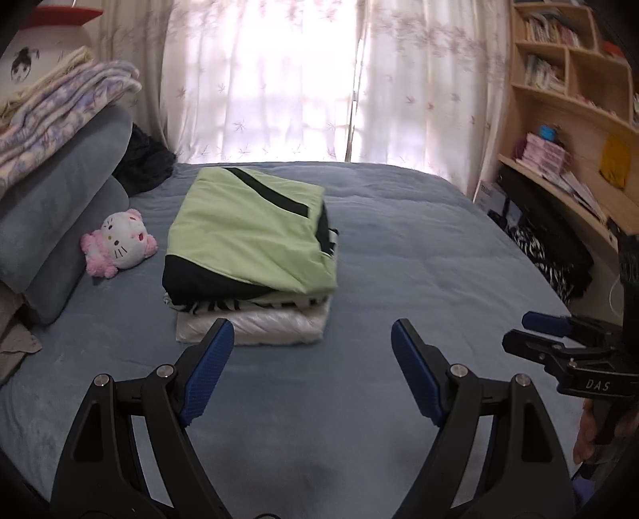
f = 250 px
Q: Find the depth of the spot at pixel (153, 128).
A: 1.28 m.
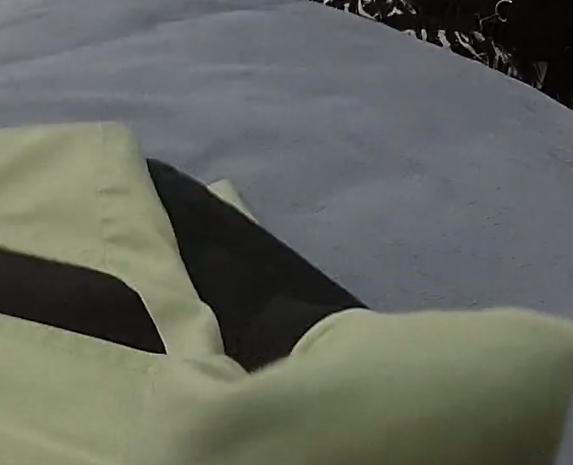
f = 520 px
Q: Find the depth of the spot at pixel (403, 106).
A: 0.39 m.
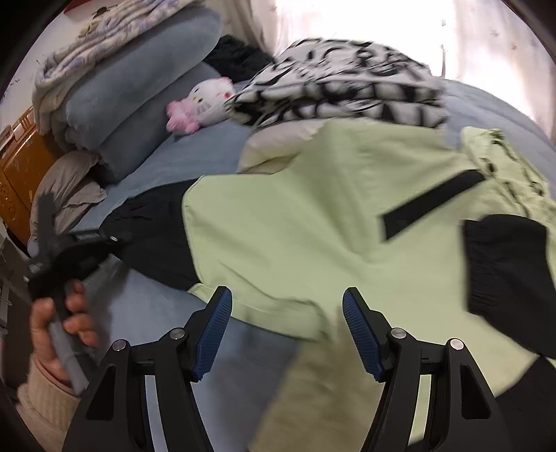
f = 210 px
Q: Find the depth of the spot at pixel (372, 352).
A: 0.07 m.
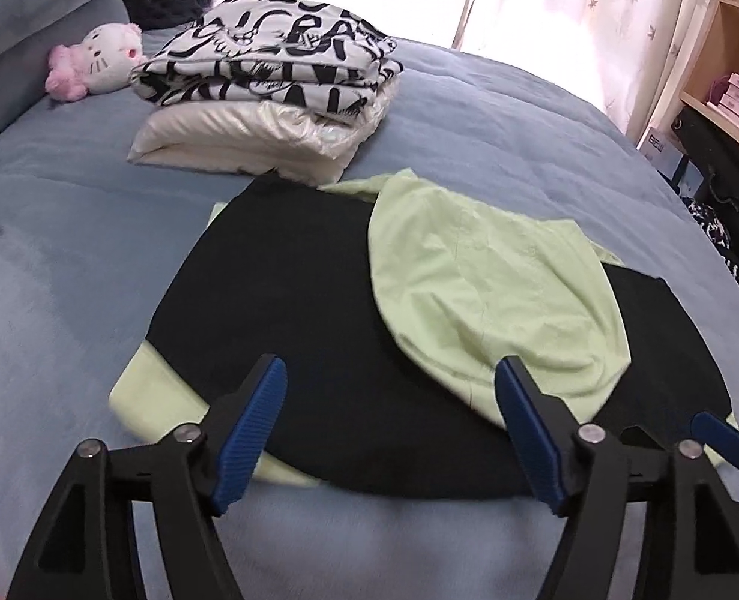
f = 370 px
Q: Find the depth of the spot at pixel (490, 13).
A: 1.13 m.
